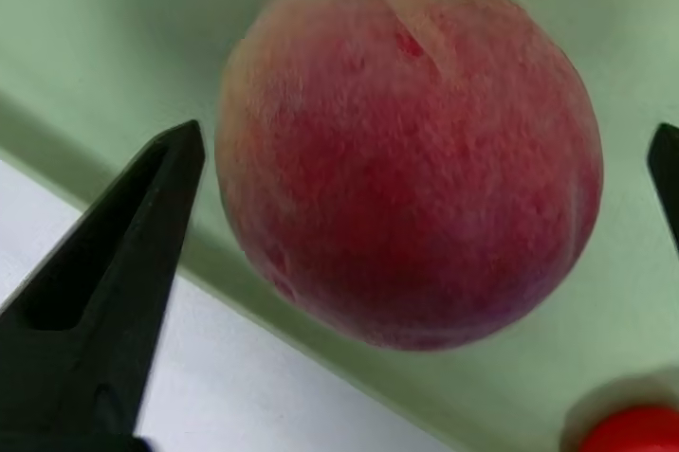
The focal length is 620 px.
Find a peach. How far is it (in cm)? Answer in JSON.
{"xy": [410, 152], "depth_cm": 8.1}
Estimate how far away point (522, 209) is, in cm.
8.8
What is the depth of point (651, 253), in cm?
17.3
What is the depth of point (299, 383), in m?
0.189
